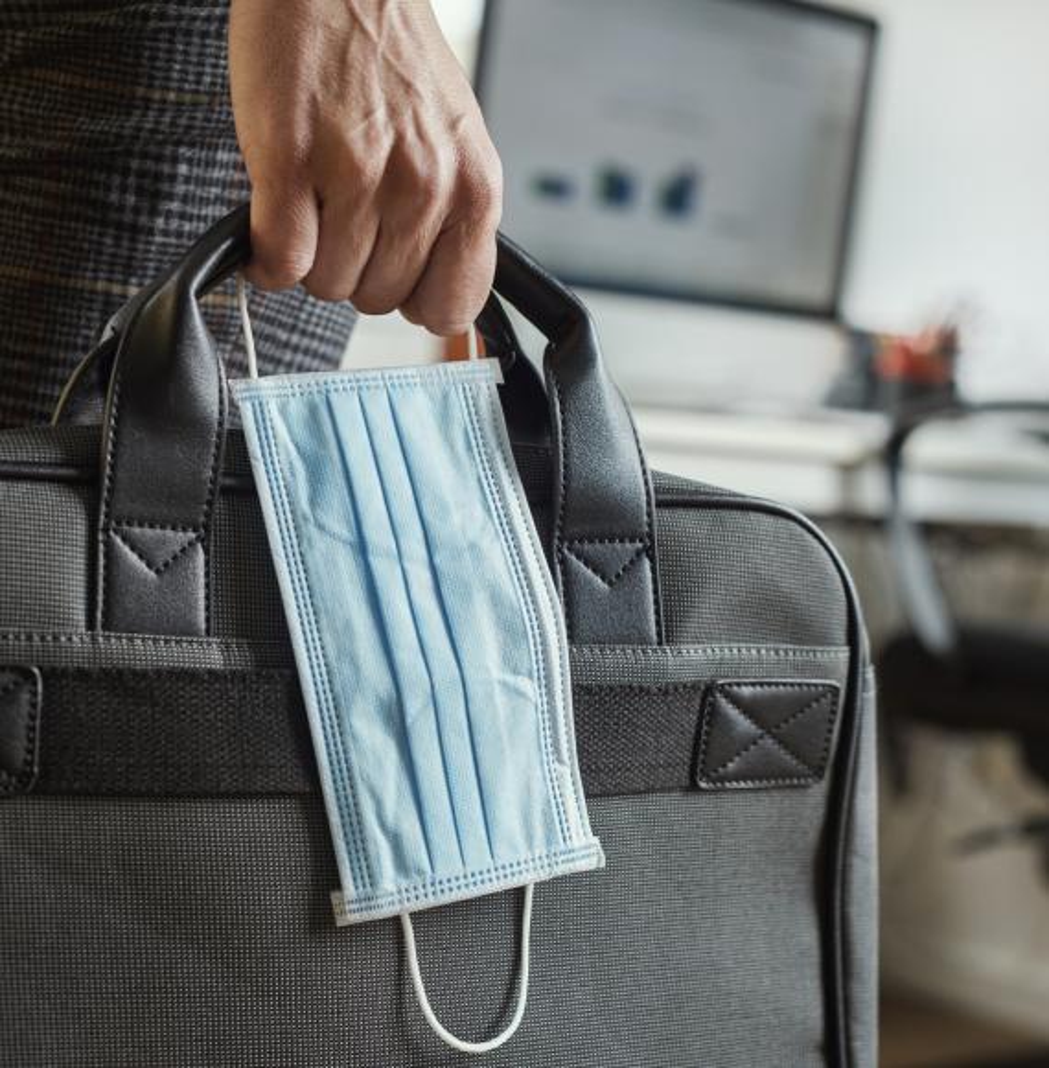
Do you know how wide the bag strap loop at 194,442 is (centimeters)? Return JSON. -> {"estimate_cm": 17.3}
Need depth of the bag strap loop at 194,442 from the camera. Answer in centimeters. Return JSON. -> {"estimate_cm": 69.9}
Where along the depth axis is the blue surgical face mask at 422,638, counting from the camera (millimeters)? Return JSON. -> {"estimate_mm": 726}
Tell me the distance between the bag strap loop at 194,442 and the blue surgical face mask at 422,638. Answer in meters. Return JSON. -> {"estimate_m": 0.099}
